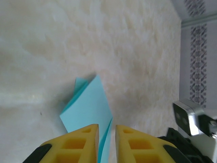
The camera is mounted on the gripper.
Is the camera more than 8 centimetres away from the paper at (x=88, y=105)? Yes
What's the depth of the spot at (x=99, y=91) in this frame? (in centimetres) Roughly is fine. Approx. 22 centimetres
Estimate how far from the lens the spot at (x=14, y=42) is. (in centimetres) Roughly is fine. Approx. 14 centimetres
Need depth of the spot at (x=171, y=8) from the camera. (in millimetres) Approx. 563 millimetres
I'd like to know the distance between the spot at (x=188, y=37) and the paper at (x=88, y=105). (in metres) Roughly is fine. Approx. 0.76 metres
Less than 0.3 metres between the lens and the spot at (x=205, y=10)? No
